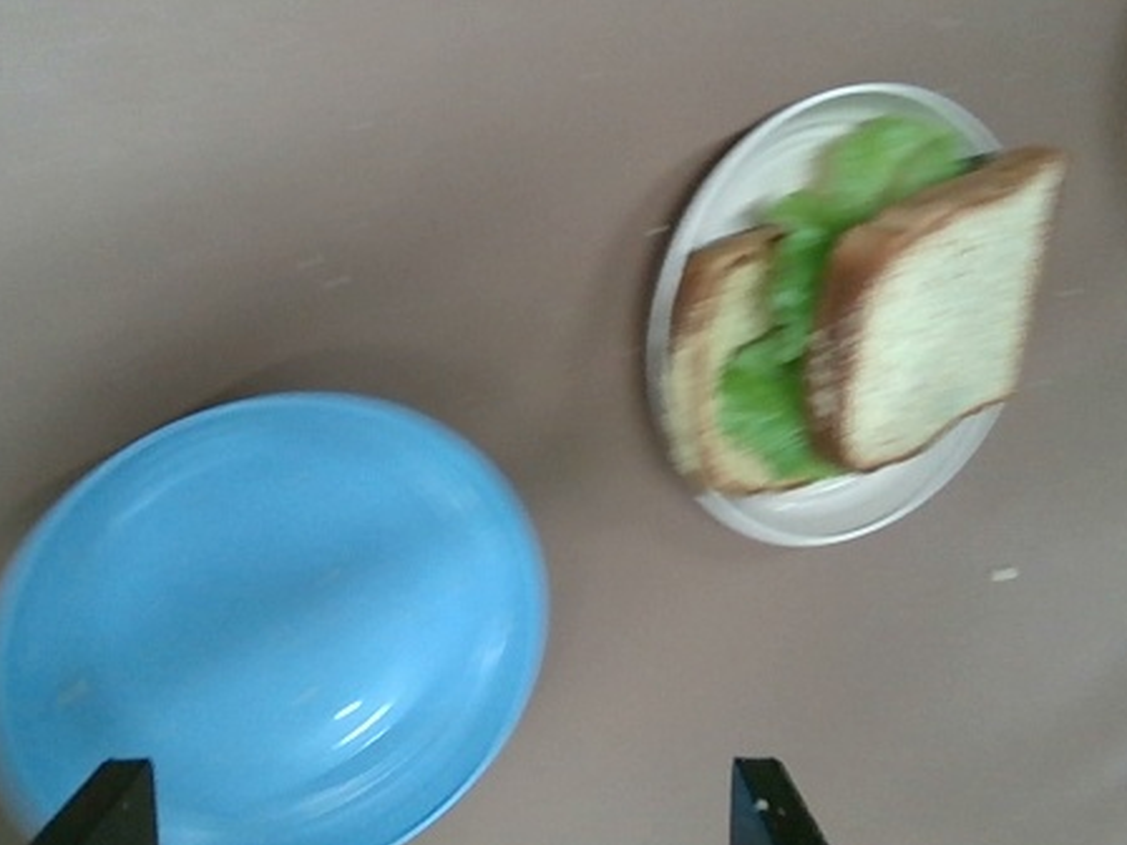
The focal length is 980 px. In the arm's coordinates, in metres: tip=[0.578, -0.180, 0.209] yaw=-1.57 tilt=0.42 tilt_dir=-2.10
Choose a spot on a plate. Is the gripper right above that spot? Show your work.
Plate: at (285, 602)
Spot straight below the gripper: (275, 434)
Error right in the picture ≈ -0.001 m
Error up in the picture ≈ -0.069 m
Picture right, in the arm's axes = (cos(yaw), sin(yaw)) = (cos(-1.57), sin(-1.57)) = (0.001, -1.000)
Picture up, in the arm's axes = (-sin(yaw), cos(yaw)) = (1.000, 0.001)
Move = error right * picture right + error up * picture up = -0.001 * (0.001, -1.000) + (-0.069) * (1.000, 0.001) = (-0.069, 0.001) m
Goal = tip + move = (0.578, -0.180) + (-0.069, 0.001) = (0.509, -0.179) m
Length of the move = sqrt((-0.069)^2 + 0.001^2) = 0.069 m
Lined up (within 0.02 m)? 0.069 >= 0.02, so no
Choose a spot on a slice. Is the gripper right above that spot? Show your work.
Slice: at (921, 323)
Spot straight below the gripper: (275, 434)
Error right in the picture ≈ 0.247 m
Error up in the picture ≈ 0.026 m
Picture right, in the arm's axes = (cos(yaw), sin(yaw)) = (cos(-1.57), sin(-1.57)) = (0.001, -1.000)
Picture up, in the arm's axes = (-sin(yaw), cos(yaw)) = (1.000, 0.001)
Move = error right * picture right + error up * picture up = 0.247 * (0.001, -1.000) + 0.026 * (1.000, 0.001) = (0.026, -0.247) m
Goal = tip + move = (0.578, -0.180) + (0.026, -0.247) = (0.604, -0.427) m
Length of the move = sqrt(0.026^2 + (-0.247)^2) = 0.248 m
Lined up (within 0.02 m)? 0.248 >= 0.02, so no
